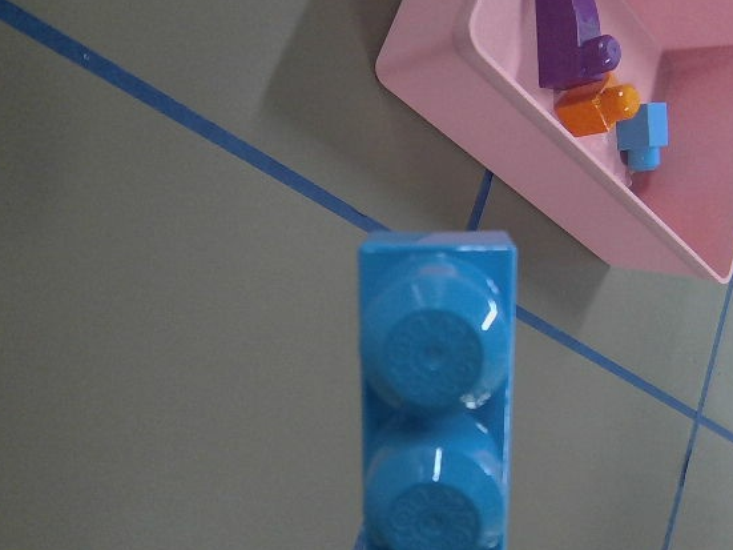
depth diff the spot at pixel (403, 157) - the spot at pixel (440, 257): 30.0 cm
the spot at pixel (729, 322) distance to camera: 69.5 cm
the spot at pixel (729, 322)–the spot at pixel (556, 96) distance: 38.2 cm
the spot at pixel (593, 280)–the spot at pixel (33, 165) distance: 44.2 cm
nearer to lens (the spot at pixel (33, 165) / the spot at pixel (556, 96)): The spot at pixel (33, 165)
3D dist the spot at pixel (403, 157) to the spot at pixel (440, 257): 30.9 cm
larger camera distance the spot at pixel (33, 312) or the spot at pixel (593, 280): The spot at pixel (593, 280)
